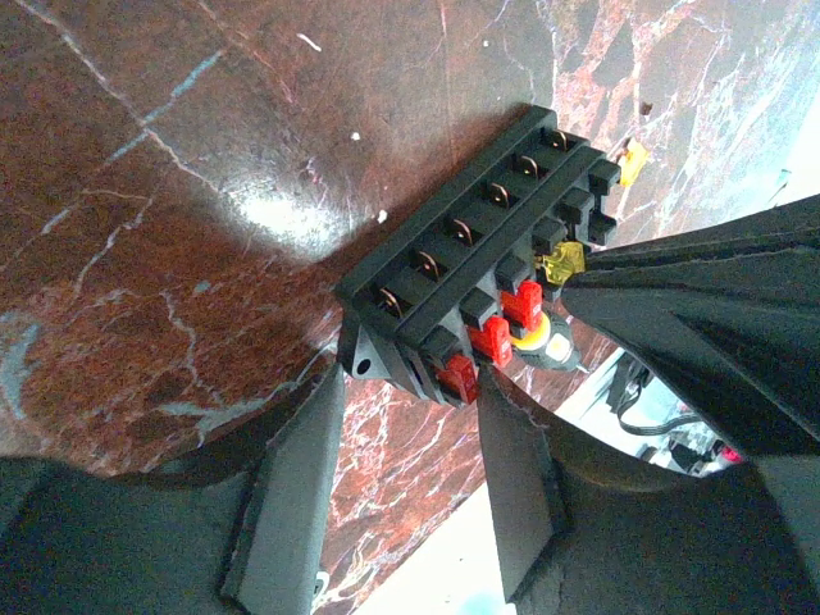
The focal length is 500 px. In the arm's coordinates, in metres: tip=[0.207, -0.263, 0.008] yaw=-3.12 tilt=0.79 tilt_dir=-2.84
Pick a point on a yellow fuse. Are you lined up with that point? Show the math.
Yellow fuse: at (565, 262)
Spot straight below the gripper: (390, 369)
Gap right in the image ≈ 0.049 m
Gap up in the image ≈ 0.027 m
Image right, in the arm's axes = (cos(yaw), sin(yaw)) = (cos(-3.12), sin(-3.12)) = (-1.000, -0.022)
Image up, in the arm's axes = (-sin(yaw), cos(yaw)) = (0.022, -1.000)
Move = gap right · image right + gap up · image up = 0.049 · (-1.000, -0.022) + 0.027 · (0.022, -1.000) = (-0.048, -0.028) m
Goal = tip + move = (0.207, -0.263) + (-0.048, -0.028) = (0.159, -0.291) m
Length of the move = √((-0.048)² + (-0.028)²) = 0.056 m
Lined up (within 0.02 m)? 0.056 ≥ 0.02, so no
